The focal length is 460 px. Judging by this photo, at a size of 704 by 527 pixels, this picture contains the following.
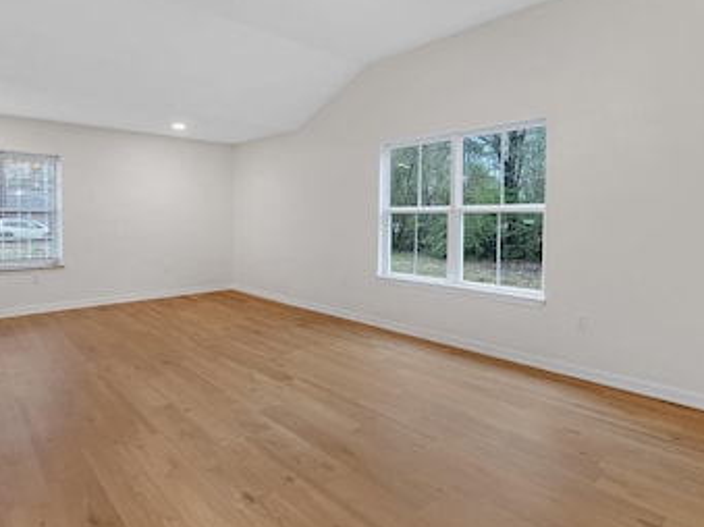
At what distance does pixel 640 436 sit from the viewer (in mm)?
2532

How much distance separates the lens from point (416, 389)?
3.18 m

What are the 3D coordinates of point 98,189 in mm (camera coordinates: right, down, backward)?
(-3317, -936, -5950)

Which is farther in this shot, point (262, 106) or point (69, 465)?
point (262, 106)

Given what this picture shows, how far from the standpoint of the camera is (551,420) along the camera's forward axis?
2723 millimetres

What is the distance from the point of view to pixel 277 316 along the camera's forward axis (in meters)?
5.50

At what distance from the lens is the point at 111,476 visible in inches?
77.0

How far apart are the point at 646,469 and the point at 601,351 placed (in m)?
1.29

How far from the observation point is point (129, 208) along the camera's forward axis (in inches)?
246

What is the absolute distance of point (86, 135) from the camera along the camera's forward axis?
584 centimetres

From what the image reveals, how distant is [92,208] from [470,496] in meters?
5.80

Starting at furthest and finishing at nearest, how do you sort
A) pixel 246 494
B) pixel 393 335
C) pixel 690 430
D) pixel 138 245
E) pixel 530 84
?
pixel 138 245 → pixel 393 335 → pixel 530 84 → pixel 690 430 → pixel 246 494

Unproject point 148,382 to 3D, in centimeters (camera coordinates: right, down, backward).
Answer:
(-145, 85, -315)

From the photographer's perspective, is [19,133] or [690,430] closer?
[690,430]

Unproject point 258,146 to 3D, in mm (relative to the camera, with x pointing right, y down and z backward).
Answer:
(-1404, -1692, -6887)

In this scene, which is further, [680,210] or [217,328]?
[217,328]

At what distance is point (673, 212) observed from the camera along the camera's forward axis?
3071mm

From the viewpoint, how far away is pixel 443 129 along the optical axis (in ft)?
14.4

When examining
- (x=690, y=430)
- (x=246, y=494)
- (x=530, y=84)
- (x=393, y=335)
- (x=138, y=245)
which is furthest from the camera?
(x=138, y=245)

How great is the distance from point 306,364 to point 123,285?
3.83m

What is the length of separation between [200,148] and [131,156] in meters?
1.06

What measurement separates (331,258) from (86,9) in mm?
3342

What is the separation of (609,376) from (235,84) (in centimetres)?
432
